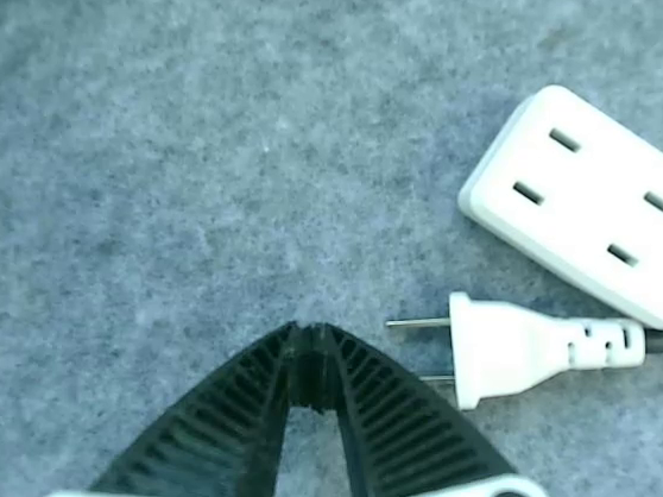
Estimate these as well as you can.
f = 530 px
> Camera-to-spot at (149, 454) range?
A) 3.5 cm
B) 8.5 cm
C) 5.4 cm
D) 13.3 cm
B
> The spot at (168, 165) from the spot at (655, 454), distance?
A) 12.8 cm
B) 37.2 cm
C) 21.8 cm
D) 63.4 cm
A
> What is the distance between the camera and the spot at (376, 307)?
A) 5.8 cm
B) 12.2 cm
B
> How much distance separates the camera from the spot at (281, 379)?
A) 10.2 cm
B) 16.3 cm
A
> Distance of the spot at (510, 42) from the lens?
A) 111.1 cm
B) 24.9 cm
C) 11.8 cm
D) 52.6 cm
C
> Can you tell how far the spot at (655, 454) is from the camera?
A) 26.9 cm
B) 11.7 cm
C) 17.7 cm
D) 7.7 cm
B
